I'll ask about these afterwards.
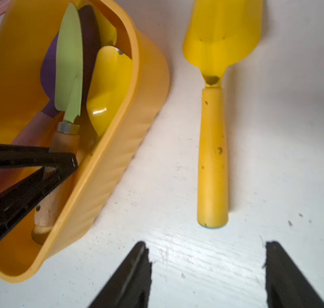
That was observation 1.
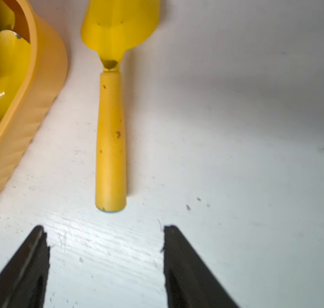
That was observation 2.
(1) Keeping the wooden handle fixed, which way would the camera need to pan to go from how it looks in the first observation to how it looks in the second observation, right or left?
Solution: right
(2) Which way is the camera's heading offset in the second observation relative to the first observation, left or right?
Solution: right
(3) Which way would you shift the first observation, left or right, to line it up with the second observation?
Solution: left
